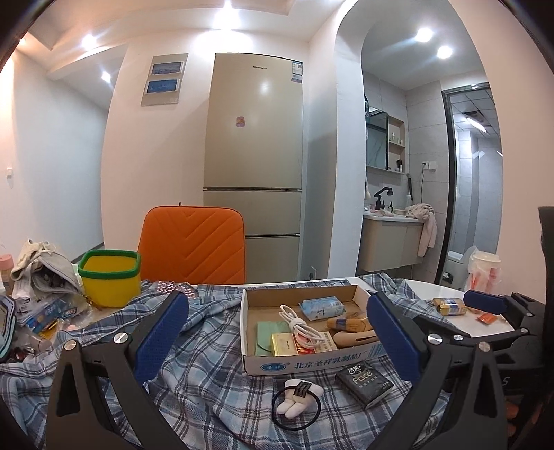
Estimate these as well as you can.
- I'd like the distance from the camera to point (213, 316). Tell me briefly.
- Point (213, 316) lies at roughly 35.2 cm from the camera.
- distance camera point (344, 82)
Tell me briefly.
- The camera is separated from point (344, 82) by 113.7 cm.
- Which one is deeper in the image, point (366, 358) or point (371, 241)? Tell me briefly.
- Comparing point (366, 358) and point (371, 241), the more distant object is point (371, 241).
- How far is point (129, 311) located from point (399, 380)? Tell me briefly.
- Point (399, 380) lies at a distance from point (129, 311) of about 40.8 cm.
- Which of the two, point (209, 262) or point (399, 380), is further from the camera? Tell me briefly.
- Out of point (209, 262) and point (399, 380), the one further from the camera is point (209, 262).
